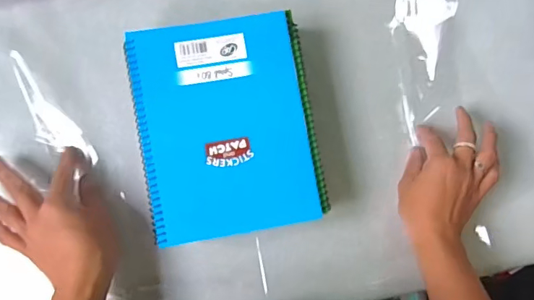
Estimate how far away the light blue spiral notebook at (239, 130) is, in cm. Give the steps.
Edges: (209, 21), (244, 235)
Actual size ~ 19.8 cm
Size in the image = sqrt((244 - 209)**2 + (235 - 21)**2) = 217 px
Focal length ~ 460 px
Distance = focal length * actual size / size in the image = 460 * 19.8 / 217 = 42.0 cm
